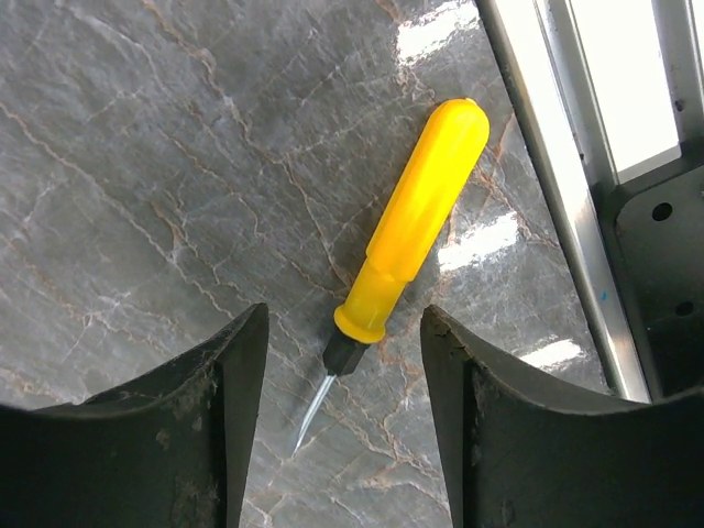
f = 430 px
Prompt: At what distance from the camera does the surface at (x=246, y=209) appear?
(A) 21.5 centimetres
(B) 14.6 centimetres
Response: (B)

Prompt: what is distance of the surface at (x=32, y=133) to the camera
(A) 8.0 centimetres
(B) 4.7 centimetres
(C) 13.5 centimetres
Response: (C)

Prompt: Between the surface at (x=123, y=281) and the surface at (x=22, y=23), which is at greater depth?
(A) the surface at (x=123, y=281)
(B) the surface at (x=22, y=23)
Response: (A)

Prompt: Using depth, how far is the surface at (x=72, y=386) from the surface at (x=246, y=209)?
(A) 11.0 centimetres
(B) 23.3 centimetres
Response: (A)

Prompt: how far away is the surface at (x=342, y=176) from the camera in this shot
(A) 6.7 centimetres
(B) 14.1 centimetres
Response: (B)

